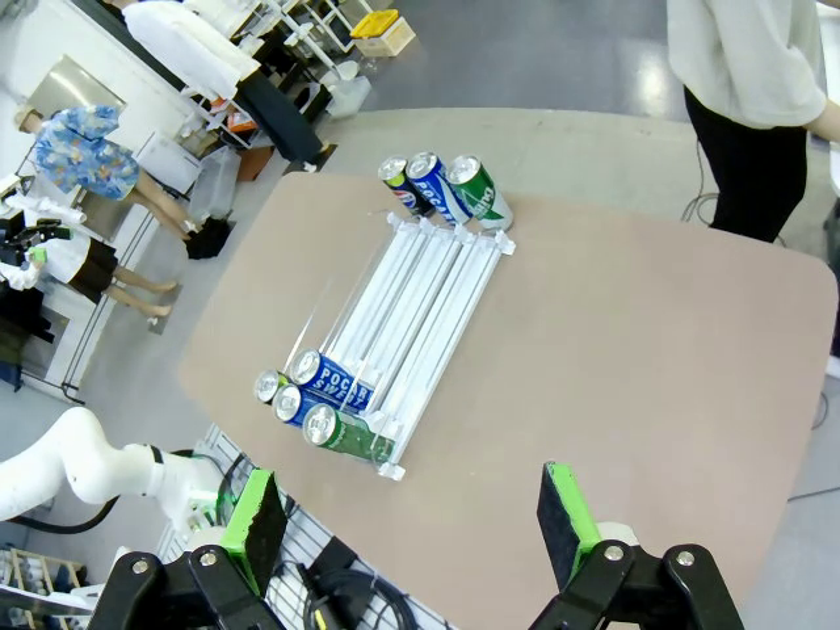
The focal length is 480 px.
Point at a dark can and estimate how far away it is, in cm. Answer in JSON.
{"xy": [391, 171], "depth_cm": 73.2}
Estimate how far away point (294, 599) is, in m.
0.81
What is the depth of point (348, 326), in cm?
79.2
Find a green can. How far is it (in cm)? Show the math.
Pixel: (467, 176)
Endpoints: (465, 204), (494, 185)
Apparent span = √((494 − 465)² + (204 − 185)²) = 35 px
True span ≈ 4.8 cm
Distance from the camera = focal length × true span / apparent span = 480 × 4.8 / 35 = 65.8 cm
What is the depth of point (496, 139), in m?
2.07
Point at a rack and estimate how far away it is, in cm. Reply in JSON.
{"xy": [395, 335], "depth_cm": 73.5}
